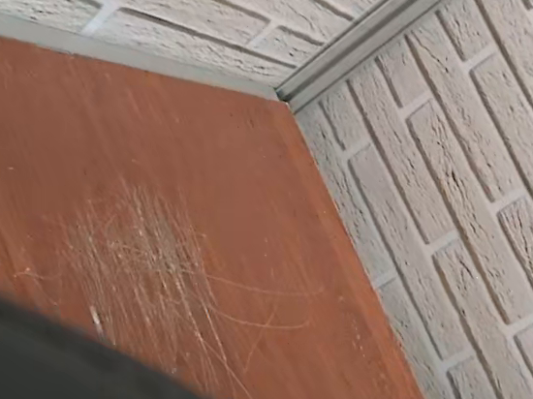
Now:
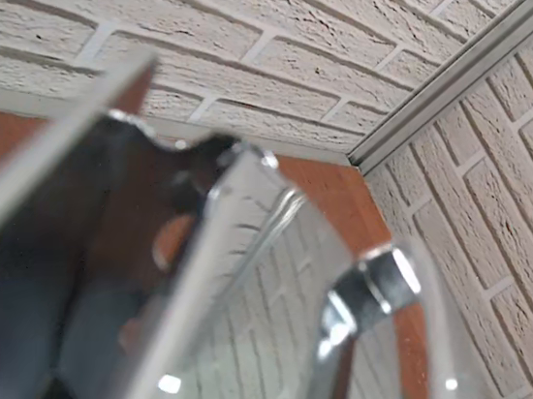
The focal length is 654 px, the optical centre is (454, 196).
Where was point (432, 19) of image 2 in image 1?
out of view
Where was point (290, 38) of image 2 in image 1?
out of view
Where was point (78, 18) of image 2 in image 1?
out of view
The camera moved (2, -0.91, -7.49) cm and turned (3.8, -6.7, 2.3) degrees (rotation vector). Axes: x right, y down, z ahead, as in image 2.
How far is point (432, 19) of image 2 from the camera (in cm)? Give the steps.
Match in image 1: out of view, so can't triangulate
Estimated depth: about 75.2 cm
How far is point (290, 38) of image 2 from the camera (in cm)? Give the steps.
Match in image 1: out of view, so can't triangulate
Estimated depth: about 65.1 cm
